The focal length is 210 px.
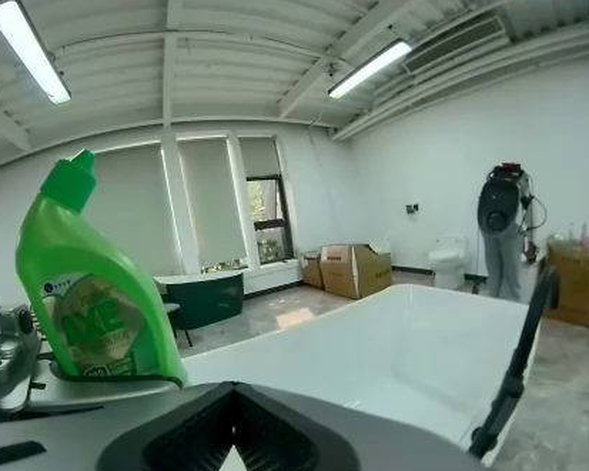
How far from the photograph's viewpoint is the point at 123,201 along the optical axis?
231.8 centimetres

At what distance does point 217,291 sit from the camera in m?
2.15

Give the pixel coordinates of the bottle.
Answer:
(82,297)

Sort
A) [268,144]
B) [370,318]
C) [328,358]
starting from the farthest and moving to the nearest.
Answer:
[268,144]
[370,318]
[328,358]

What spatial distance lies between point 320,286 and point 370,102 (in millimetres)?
3023

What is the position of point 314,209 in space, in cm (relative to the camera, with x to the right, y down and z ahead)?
(33.2, -43.6, 370.3)

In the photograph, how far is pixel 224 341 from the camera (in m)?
1.73

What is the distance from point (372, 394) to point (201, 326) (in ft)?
5.88

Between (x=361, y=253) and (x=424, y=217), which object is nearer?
(x=361, y=253)

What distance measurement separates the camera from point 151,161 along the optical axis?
2555 millimetres

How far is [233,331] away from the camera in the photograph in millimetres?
1940

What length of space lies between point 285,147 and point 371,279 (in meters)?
2.37

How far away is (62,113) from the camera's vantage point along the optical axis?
1501 millimetres

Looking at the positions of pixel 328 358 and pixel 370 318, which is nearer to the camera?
pixel 328 358

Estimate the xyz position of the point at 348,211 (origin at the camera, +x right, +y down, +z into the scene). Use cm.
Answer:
(96.6, -42.7, 401.7)

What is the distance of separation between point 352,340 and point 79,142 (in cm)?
372.8

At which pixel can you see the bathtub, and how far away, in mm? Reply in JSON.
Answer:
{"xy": [402, 333], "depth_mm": 1037}

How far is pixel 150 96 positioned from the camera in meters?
2.08

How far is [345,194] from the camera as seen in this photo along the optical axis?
4025 mm
